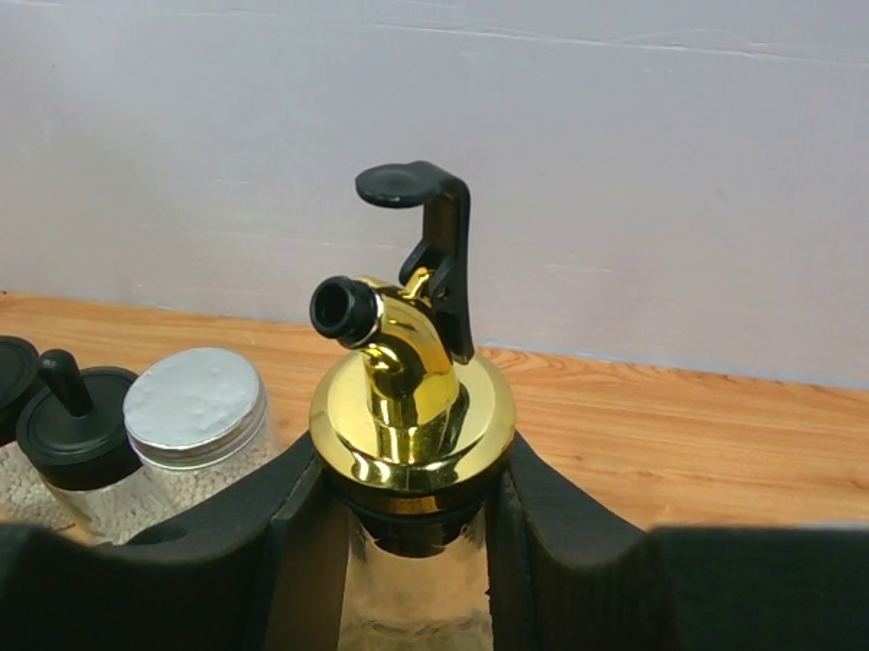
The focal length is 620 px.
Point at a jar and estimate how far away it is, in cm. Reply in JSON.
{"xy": [198, 419], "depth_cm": 25.3}
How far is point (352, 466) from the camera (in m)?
0.103
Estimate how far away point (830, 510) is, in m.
0.398
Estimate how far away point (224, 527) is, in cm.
7.8
